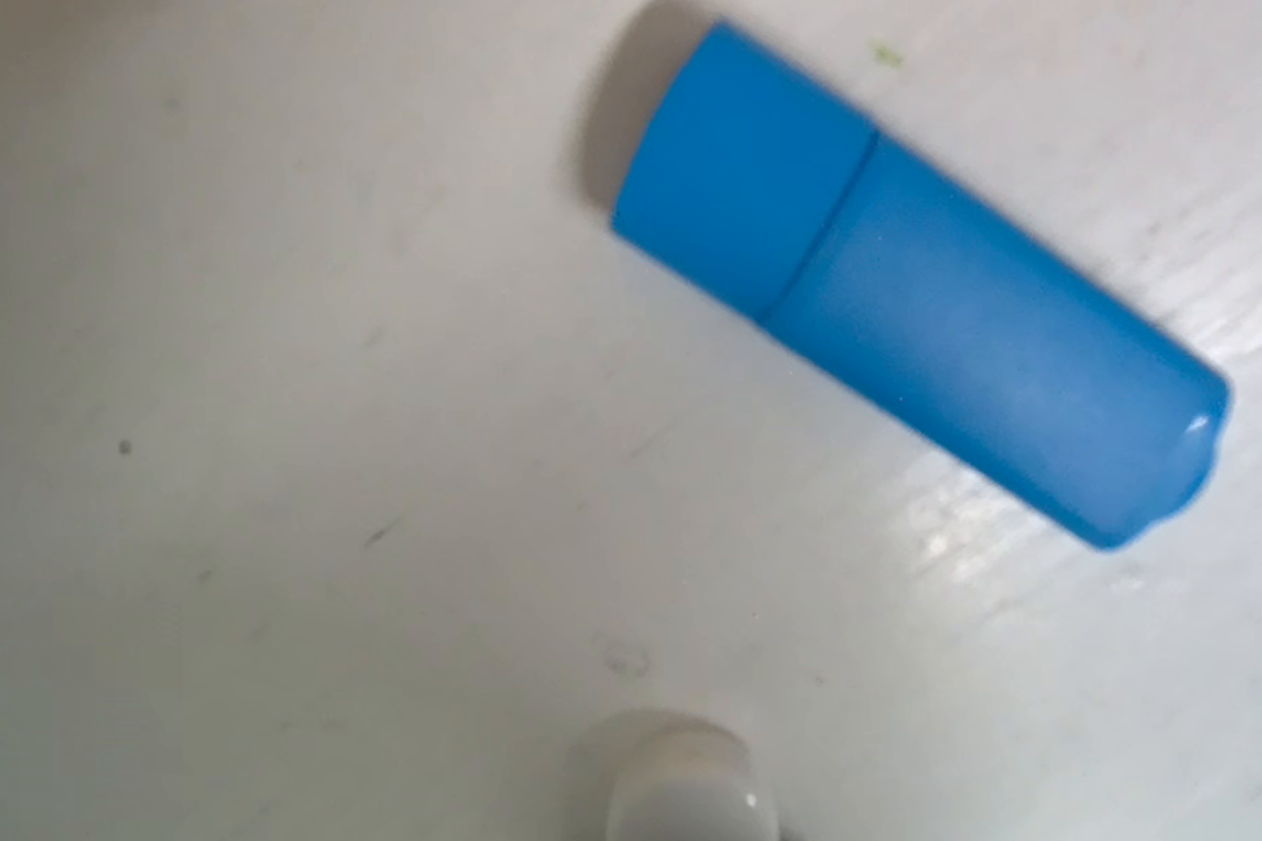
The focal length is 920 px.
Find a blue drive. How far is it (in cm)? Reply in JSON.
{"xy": [775, 201], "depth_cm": 6.5}
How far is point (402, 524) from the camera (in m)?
0.081
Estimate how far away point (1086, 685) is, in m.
0.085
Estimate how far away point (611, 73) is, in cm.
6.8
